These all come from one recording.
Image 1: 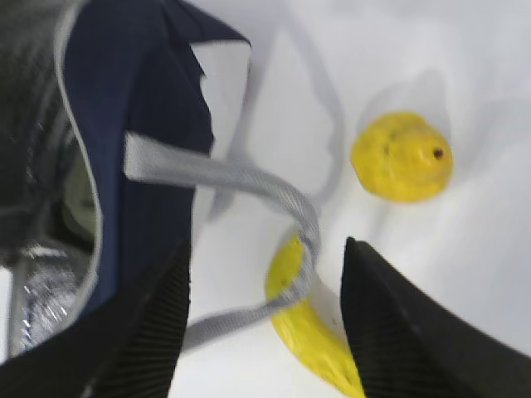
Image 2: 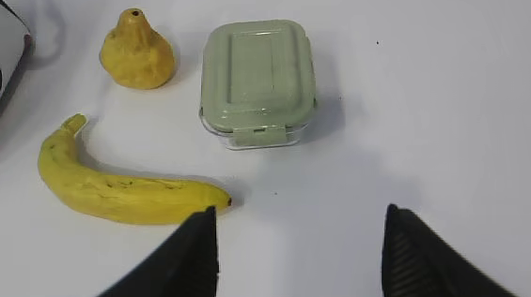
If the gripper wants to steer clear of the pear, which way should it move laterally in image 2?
right
